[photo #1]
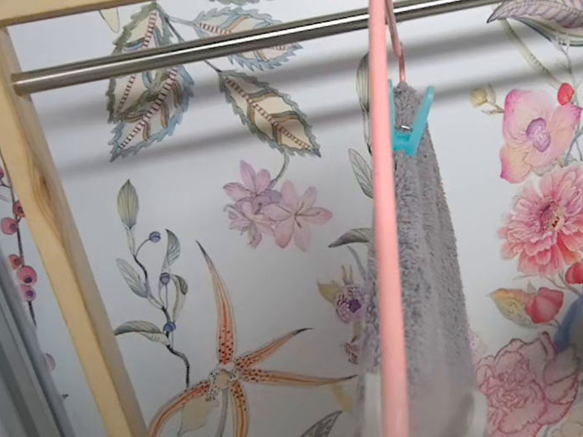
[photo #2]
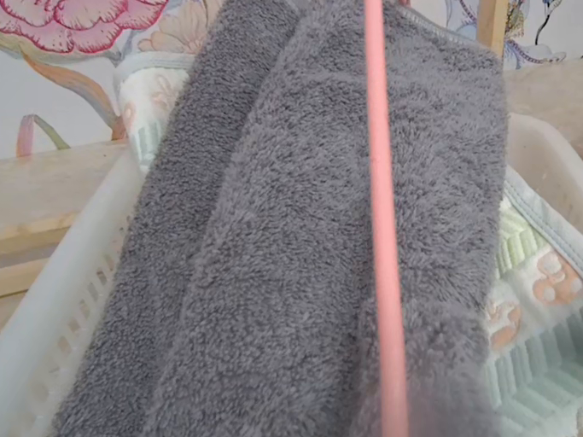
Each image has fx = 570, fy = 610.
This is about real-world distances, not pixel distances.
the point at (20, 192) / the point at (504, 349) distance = 44.7 cm.
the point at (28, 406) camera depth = 22.5 cm.
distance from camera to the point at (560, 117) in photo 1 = 52.1 cm.
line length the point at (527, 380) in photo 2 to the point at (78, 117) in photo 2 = 49.8 cm.
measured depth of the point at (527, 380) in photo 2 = 21.5 cm.
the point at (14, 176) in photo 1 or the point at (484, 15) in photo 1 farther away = The point at (484, 15) in photo 1.
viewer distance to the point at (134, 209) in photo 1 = 52.7 cm.
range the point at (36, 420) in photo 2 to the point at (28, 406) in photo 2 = 0.5 cm.
